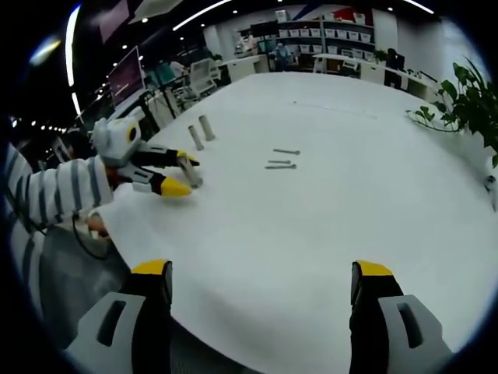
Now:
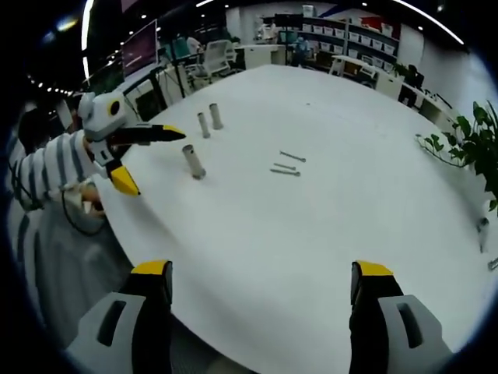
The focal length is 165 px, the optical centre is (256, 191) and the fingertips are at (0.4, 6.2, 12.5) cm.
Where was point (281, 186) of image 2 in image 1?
[278, 182]
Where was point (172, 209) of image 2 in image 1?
[173, 221]
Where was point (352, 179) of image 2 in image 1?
[350, 163]
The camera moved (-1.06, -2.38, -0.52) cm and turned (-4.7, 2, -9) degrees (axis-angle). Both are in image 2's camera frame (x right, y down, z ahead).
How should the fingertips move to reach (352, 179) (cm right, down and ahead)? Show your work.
Same point in image 1: (350, 163)
Lens distortion: large, but it has little effect on this depth
Corrected for the turn = (350, 163) rotated by (4.7, -2, 9) degrees = (348, 164)
Shift in y = 164 - 179 = -15 px
Pixels from centre = 164 - 191 = -27 px
Depth = (focal length · move down - pixels from centre · move ahead) / shift = (165 · (-2.38) - (-27) · (-0.52)) / (-15) = (-392.7 - 14.04) / (-15) = -406.74 / (-15) = 27.1 cm
Right of the camera ≈ 18.0 cm
Down from the camera ≈ -2.1 cm
Offset = (right, down, depth) - fingertips = (18.0, -2.1, 27.1) - (0.4, 6.2, 12.5) = (17.6, -8.3, 14.6) cm
Between the fingers? no
